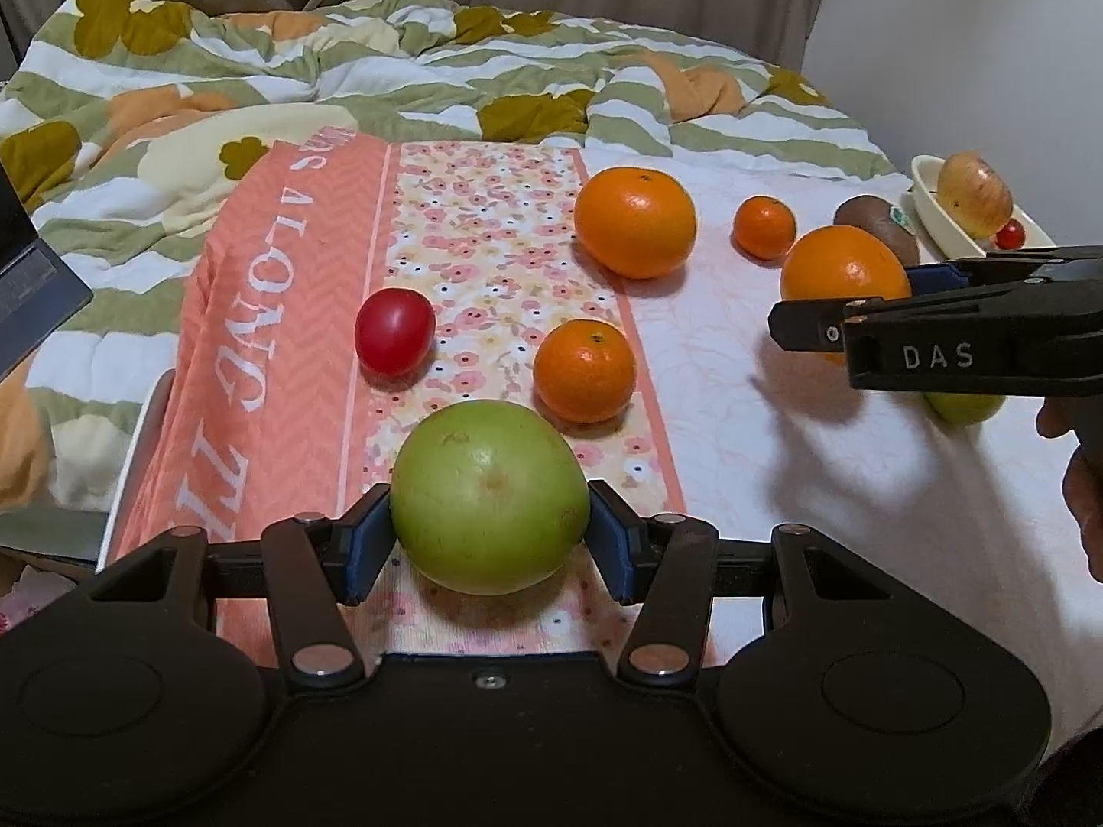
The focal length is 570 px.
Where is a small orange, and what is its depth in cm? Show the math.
Location: (582, 362)
Edges: (584, 319), (584, 423)
Size in pixels = 423 − 319 = 104 px
Real size ≈ 3.6 cm
Depth = focal length × real size / size in pixels = 570 × 3.6 / 104 = 19.7 cm
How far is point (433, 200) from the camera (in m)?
0.291
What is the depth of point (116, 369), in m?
0.436
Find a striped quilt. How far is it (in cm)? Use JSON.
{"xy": [137, 111], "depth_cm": 64.7}
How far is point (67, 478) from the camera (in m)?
0.414
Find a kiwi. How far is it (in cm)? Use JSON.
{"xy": [871, 214], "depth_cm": 26.7}
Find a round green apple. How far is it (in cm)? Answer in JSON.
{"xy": [489, 497], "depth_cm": 12.0}
